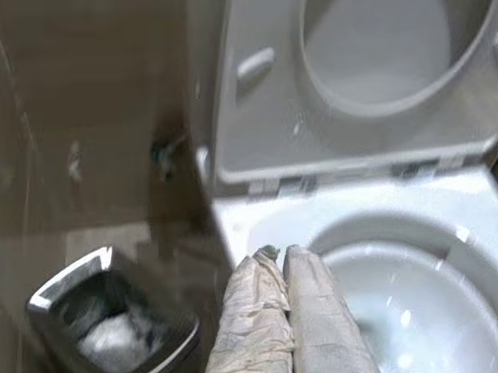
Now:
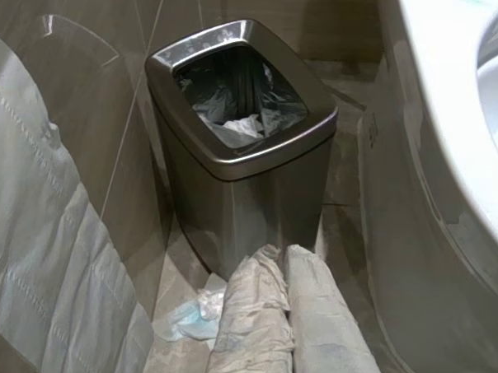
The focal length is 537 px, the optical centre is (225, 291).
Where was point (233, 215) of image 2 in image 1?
out of view
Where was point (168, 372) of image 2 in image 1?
out of view
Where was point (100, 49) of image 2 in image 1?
out of view
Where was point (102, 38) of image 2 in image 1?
out of view
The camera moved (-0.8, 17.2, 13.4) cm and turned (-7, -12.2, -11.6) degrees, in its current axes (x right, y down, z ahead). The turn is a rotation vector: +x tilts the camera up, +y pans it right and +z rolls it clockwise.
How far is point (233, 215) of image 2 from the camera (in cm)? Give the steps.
Same point in image 1: out of view, so can't triangulate
Depth ≈ 68.2 cm
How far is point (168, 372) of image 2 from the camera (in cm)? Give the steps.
Same point in image 1: out of view, so can't triangulate
Depth ≈ 79.8 cm
